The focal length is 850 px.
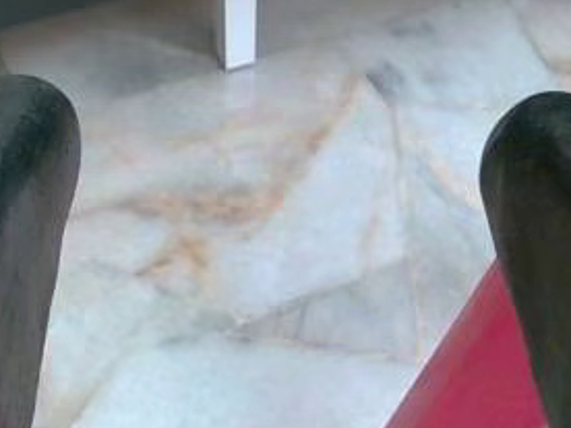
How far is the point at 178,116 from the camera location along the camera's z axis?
36.31 inches

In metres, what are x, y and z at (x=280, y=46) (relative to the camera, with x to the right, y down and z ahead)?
(-0.007, -0.204, 1.005)

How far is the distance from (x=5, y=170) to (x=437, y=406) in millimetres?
392

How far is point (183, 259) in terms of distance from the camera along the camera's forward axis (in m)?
0.809

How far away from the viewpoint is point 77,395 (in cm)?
72.0

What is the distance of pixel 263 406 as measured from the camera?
2.380 ft

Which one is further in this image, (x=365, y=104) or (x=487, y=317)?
(x=365, y=104)

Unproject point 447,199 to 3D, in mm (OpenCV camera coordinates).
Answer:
(165, -16, 877)

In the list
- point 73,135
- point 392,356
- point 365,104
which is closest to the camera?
point 73,135

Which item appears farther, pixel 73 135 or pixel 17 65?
pixel 17 65

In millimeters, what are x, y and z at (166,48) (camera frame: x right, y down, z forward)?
(-145, -200, 991)

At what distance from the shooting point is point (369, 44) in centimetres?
101.7

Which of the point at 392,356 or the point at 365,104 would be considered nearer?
the point at 392,356

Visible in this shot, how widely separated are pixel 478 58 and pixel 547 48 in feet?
0.296

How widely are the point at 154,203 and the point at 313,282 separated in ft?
0.594

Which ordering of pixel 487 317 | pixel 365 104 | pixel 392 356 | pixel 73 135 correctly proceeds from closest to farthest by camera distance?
pixel 73 135, pixel 487 317, pixel 392 356, pixel 365 104

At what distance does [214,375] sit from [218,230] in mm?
155

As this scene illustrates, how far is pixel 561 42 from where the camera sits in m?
1.039

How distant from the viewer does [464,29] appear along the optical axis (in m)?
1.043

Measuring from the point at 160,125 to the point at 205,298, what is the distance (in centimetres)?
22.7

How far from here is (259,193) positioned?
0.864 metres

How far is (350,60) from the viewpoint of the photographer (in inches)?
39.21

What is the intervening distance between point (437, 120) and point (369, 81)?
93 millimetres
